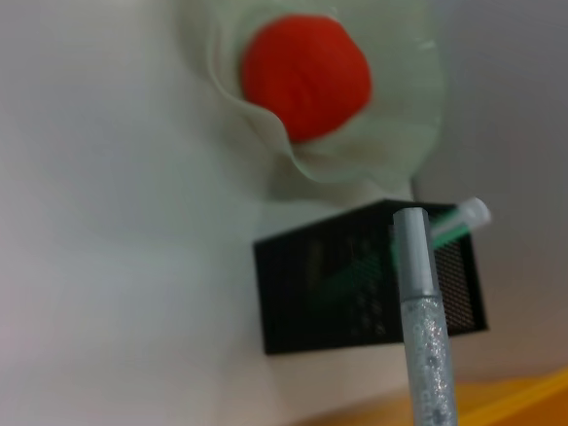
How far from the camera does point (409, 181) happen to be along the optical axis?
488 millimetres

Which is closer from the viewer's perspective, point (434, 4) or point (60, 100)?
point (60, 100)

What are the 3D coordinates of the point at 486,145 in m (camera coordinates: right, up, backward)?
(0.150, 0.050, -0.436)

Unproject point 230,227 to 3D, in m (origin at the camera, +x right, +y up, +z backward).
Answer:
(-0.033, -0.009, -0.360)

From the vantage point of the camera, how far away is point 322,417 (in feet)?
1.217

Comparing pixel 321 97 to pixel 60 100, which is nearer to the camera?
pixel 60 100

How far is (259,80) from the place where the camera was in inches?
14.48

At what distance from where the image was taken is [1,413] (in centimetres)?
26.2

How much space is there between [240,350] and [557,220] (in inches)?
8.91

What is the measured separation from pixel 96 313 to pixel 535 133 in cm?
30.6

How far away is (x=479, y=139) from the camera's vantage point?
0.440 m

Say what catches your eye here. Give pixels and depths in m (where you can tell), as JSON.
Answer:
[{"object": "holder", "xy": [367, 291], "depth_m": 0.297}, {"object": "knife", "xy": [425, 337]}]

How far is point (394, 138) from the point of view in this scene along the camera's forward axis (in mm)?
427

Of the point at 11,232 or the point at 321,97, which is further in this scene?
the point at 321,97

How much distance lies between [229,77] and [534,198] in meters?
0.224

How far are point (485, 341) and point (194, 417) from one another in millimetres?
228

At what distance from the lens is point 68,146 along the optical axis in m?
0.309

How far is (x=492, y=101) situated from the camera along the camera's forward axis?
433 mm
